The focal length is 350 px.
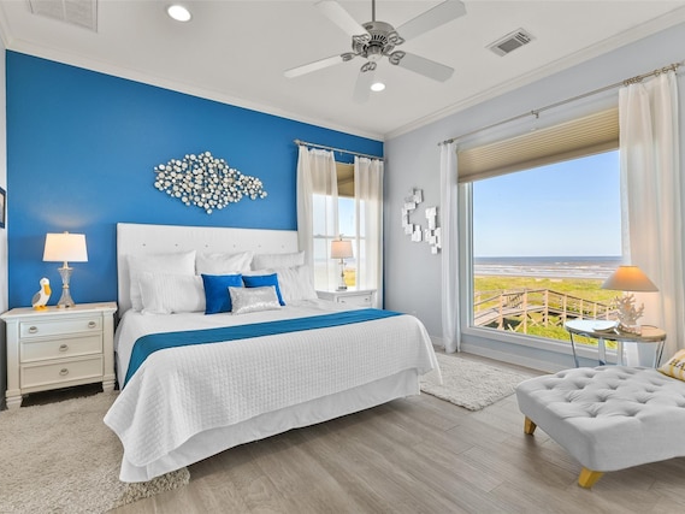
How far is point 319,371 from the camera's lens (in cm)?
217

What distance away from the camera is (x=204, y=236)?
12.1ft

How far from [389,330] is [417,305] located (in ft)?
7.81

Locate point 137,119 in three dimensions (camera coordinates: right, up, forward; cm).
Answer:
(-202, 135, 336)

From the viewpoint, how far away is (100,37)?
277 cm

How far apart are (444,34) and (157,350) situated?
3.07 meters

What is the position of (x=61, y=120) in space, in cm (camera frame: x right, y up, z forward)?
(-249, 121, 300)

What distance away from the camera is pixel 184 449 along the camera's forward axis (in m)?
1.78

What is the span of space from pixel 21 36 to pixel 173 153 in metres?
1.39

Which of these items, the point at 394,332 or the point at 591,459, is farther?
the point at 394,332

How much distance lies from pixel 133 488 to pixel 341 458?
1.06 m

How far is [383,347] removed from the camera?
249 cm

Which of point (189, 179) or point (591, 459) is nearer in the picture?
point (591, 459)

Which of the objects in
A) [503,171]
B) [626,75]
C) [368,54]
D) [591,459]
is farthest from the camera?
[503,171]

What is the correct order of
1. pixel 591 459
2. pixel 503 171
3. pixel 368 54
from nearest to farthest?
1. pixel 591 459
2. pixel 368 54
3. pixel 503 171

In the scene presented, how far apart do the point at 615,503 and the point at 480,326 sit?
2614 millimetres

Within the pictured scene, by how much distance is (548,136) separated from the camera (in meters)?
3.49

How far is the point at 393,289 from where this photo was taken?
517 cm

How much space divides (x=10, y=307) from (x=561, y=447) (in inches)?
160

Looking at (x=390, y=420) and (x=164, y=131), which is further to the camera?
(x=164, y=131)

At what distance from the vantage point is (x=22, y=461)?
1.84 meters

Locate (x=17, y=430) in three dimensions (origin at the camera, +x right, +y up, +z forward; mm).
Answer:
(-2091, -1114, 2163)

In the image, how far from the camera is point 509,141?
3799mm
